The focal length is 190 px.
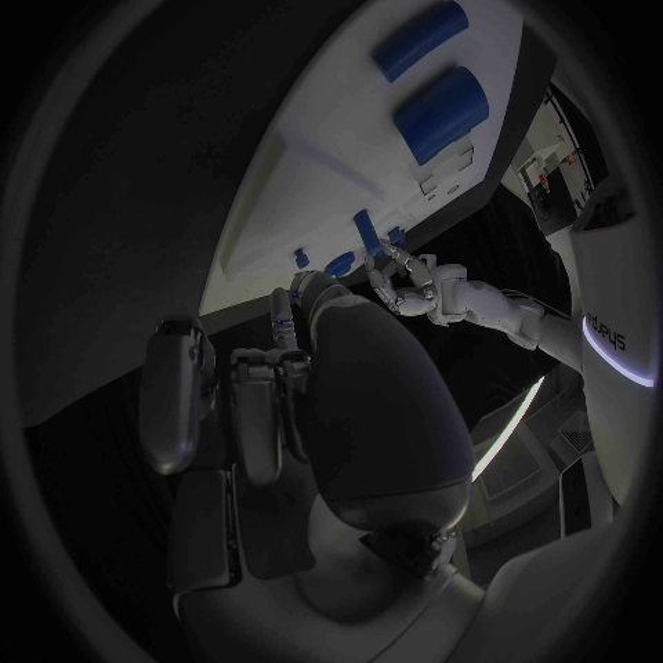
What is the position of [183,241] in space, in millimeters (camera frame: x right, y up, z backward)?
(-98, 49, -97)

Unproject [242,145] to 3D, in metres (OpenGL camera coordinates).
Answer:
(-0.043, 0.075, -0.070)

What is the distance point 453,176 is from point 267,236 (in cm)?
23.9

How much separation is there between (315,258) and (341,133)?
155mm

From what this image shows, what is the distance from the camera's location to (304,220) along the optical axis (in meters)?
0.134

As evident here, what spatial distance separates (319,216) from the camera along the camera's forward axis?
0.139m

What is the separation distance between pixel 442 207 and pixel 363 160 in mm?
307

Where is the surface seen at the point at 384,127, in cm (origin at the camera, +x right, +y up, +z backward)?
(3.9, 11.0, -9.3)

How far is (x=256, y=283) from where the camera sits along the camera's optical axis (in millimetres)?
214

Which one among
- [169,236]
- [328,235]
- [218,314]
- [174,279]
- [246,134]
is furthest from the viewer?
[218,314]

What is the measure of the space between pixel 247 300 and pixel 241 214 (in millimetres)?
181

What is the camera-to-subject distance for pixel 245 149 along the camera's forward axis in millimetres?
73

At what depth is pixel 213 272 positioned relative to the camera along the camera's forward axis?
0.139 metres

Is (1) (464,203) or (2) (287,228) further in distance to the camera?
(1) (464,203)

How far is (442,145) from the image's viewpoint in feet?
0.247

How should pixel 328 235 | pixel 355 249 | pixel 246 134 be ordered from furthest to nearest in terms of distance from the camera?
1. pixel 355 249
2. pixel 328 235
3. pixel 246 134

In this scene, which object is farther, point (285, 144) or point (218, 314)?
point (218, 314)

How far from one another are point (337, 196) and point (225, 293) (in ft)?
0.481

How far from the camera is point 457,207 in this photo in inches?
13.92

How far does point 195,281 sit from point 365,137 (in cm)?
16.7

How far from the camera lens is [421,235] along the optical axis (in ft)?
1.524

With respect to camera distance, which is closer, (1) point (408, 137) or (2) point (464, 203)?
(1) point (408, 137)

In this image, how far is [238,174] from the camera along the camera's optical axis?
84mm
